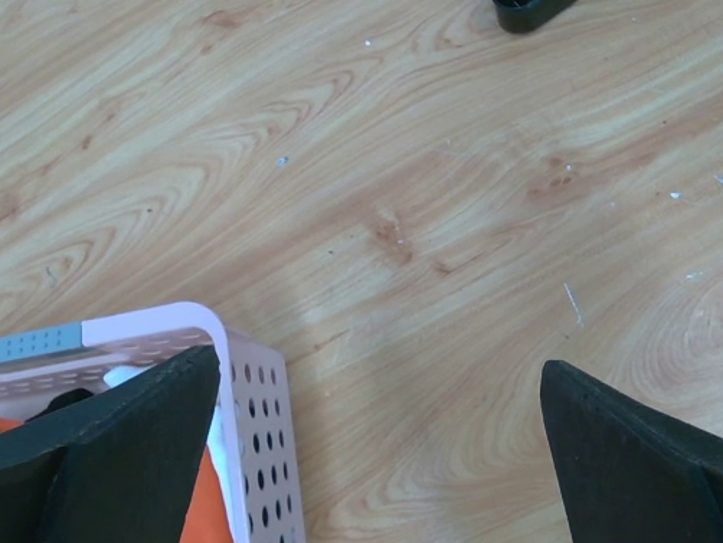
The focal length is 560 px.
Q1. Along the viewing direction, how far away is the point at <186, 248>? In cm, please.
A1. about 33 centimeters

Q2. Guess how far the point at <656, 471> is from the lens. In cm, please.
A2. about 8 centimeters

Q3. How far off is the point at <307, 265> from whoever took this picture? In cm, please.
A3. about 31 centimeters

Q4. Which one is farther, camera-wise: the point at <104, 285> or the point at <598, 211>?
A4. the point at <104, 285>

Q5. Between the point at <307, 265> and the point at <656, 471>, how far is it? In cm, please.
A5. about 24 centimeters

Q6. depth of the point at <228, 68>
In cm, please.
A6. about 35 centimeters

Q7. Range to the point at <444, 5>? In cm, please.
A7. about 32 centimeters

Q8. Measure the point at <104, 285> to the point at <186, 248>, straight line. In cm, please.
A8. about 6 centimeters

